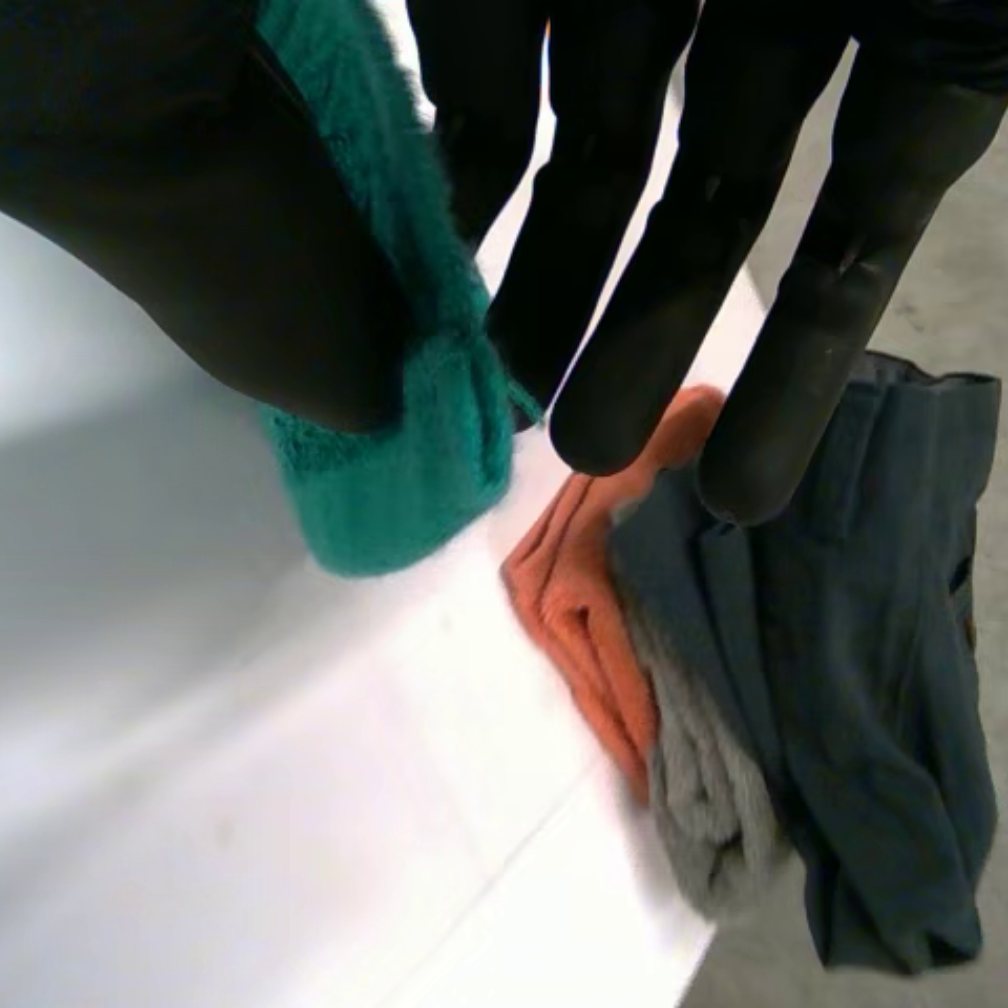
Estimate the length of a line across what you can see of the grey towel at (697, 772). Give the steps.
Physical size ≈ 13.8 cm
Endpoints: (632, 602), (749, 905)
Apparent size = √((749 − 632)² + (905 − 602)²) = 325 px
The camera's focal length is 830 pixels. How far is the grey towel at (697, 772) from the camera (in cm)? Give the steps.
Depth = focal length × physical size / apparent size = 830 × 13.8 / 325 = 35.2 cm
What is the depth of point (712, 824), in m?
0.355
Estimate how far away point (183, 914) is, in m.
0.255
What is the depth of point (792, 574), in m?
0.300
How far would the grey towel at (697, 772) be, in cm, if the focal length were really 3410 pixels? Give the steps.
Depth = focal length × physical size / apparent size = 3410 × 13.8 / 325 = 144.8 cm
